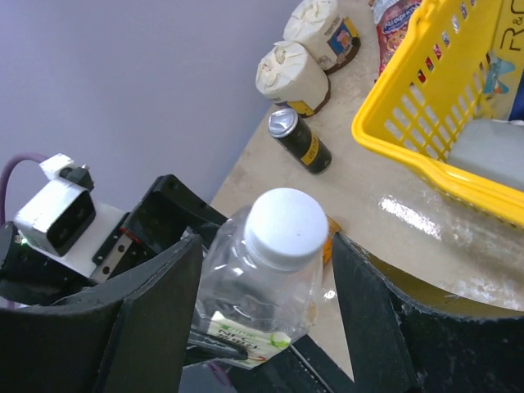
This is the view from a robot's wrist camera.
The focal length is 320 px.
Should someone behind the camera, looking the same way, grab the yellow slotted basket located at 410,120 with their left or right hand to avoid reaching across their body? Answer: right
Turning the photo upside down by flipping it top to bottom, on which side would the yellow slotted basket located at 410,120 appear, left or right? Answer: right
